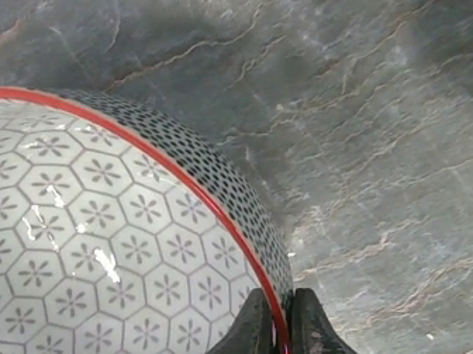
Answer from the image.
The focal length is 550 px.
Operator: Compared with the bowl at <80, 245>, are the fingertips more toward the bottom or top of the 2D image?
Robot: Bottom
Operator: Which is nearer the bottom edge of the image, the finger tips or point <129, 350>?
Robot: Point <129, 350>
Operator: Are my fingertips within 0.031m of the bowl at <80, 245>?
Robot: No
